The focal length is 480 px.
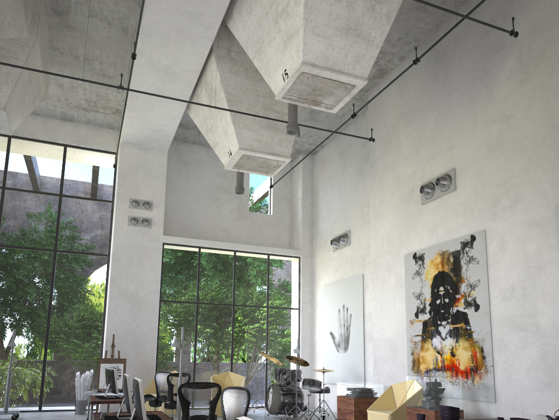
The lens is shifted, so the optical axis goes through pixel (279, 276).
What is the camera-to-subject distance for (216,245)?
14972 millimetres

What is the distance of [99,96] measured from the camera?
13218 mm

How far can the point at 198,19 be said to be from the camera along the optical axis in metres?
9.10

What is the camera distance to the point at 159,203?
14.5 meters

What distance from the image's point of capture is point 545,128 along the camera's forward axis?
7.62 meters

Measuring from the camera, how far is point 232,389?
550 cm

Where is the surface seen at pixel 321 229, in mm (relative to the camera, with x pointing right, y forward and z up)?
(1378, 15818, 1543)

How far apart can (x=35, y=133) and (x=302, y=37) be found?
34.0ft

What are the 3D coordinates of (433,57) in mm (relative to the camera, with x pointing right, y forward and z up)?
(3334, 10365, 4740)

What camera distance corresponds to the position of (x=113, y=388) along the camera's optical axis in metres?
9.22

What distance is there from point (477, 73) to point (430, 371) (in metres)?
5.83

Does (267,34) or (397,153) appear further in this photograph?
(397,153)

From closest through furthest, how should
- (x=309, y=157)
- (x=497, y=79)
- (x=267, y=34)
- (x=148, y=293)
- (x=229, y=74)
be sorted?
1. (x=267, y=34)
2. (x=497, y=79)
3. (x=229, y=74)
4. (x=148, y=293)
5. (x=309, y=157)

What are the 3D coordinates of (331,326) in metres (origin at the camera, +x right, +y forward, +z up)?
(1.57, 14.60, -1.52)

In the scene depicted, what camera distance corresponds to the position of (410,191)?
35.3 feet

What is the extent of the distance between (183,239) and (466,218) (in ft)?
27.9

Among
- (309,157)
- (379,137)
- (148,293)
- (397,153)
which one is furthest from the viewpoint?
(309,157)

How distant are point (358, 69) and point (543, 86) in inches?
118

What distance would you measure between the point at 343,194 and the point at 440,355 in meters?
6.66

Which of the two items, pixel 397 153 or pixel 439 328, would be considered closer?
pixel 439 328

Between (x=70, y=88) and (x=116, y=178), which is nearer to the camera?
(x=70, y=88)

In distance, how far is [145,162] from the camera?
14.5 m

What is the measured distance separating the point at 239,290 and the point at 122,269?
20408 millimetres
